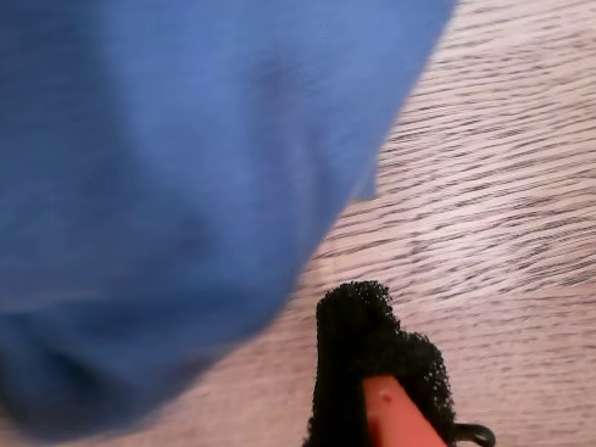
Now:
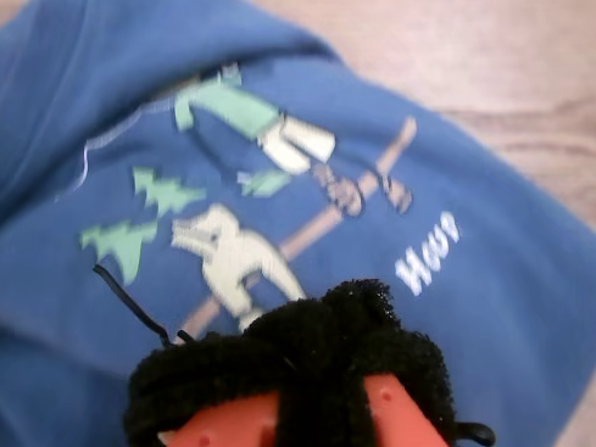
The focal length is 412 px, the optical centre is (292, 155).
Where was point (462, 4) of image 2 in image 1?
out of view
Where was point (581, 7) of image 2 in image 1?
out of view
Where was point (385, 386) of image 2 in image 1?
on the gripper
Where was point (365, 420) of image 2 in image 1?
on the gripper
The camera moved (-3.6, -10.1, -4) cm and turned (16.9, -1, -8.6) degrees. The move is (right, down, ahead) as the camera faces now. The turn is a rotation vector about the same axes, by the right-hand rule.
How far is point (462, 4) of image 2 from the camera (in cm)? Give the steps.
Match in image 1: out of view, so can't triangulate
Estimated depth ≈ 22.1 cm
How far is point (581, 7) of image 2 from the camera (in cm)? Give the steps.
Match in image 1: out of view, so can't triangulate
Estimated depth ≈ 21.7 cm
